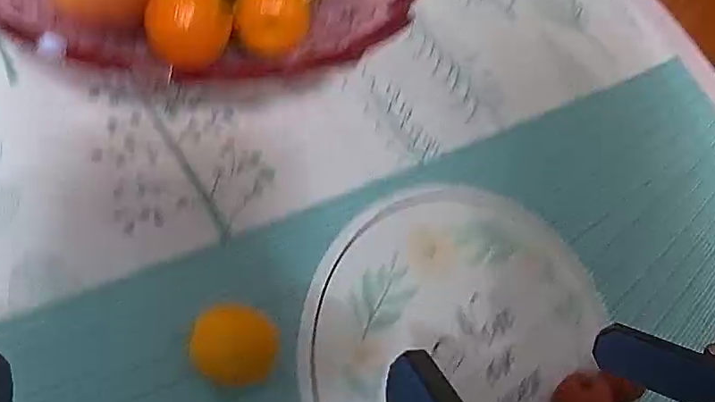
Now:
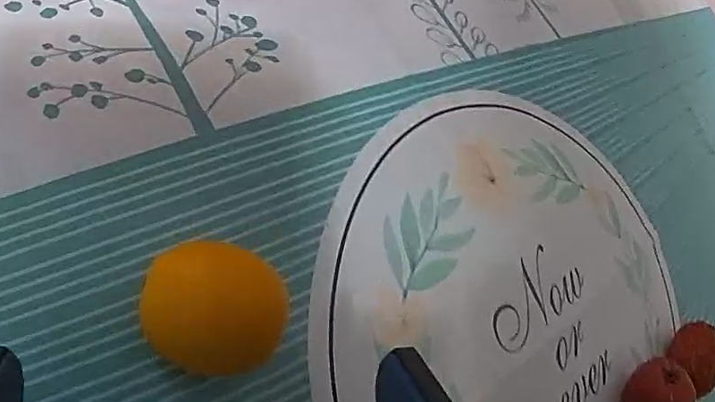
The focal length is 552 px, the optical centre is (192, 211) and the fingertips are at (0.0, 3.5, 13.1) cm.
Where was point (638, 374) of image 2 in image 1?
[562, 384]
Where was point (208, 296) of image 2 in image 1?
[231, 338]
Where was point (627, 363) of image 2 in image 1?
[557, 377]
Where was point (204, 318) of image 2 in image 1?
[228, 352]
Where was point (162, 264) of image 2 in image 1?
[203, 319]
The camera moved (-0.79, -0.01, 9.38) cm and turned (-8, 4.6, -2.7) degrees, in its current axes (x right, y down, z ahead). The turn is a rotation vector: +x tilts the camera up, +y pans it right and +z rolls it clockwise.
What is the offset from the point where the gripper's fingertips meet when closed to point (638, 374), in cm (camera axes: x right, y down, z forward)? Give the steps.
Same point in image 1: (562, 384)
Lens distortion: too large to triangulate
Estimated depth: about 15.3 cm
Right of the camera: about 17.2 cm
Down from the camera: about 6.3 cm
From the fingertips = (right, down, depth) - fingertips = (17.2, 6.3, 15.3) - (0.0, 3.5, 13.1) = (17.2, 2.8, 2.2) cm
Between the fingers? no
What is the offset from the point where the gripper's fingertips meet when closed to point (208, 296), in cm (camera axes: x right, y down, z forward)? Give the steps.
Same point in image 1: (231, 338)
Lens distortion: too large to triangulate
Estimated depth: about 11.9 cm
Right of the camera = (x - centre x) * depth / focal length = (208 - 192) * 11.9 / 552 = 0.3 cm
Down from the camera = (y - centre y) * depth / focal length = (296 - 211) * 11.9 / 552 = 1.8 cm
From the fingertips = (right, down, depth) - fingertips = (0.3, 1.8, 11.9) - (0.0, 3.5, 13.1) = (0.3, -1.7, -1.2) cm
Between the fingers? no
